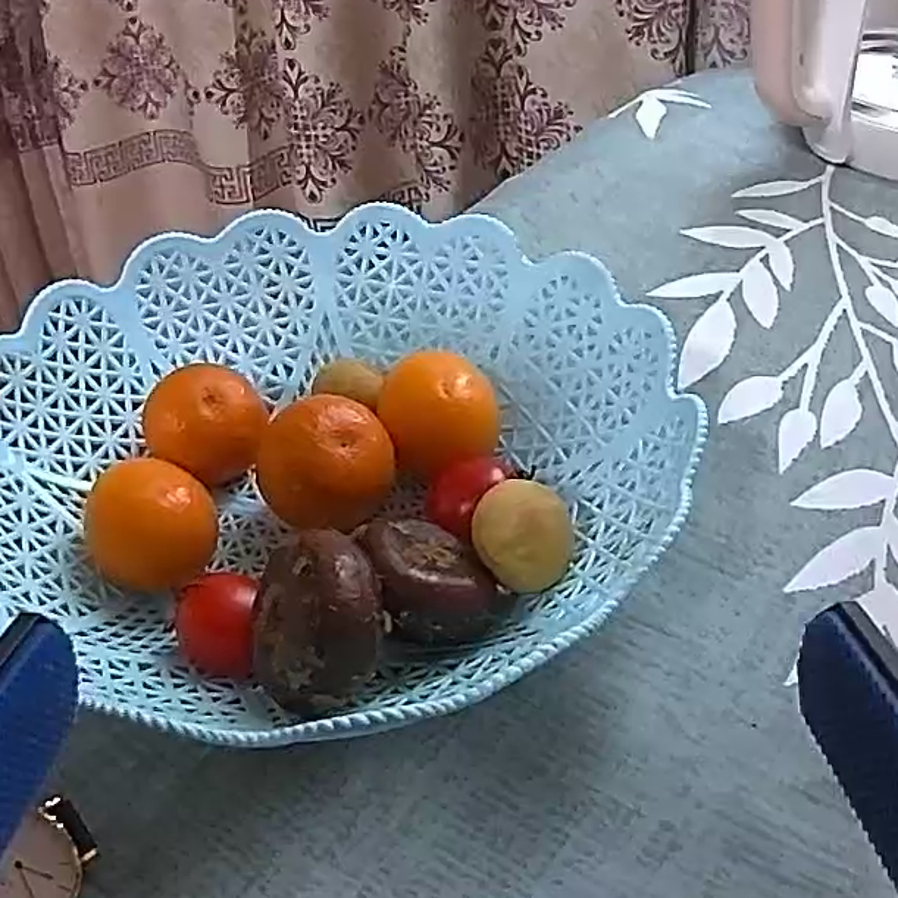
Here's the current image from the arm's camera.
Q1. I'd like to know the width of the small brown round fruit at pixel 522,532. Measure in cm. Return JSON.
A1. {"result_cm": 2.5}

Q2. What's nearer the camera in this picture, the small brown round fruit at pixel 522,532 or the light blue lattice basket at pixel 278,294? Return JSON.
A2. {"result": "small brown round fruit"}

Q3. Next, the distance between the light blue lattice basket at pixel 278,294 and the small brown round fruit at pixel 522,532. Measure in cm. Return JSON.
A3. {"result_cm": 14.8}

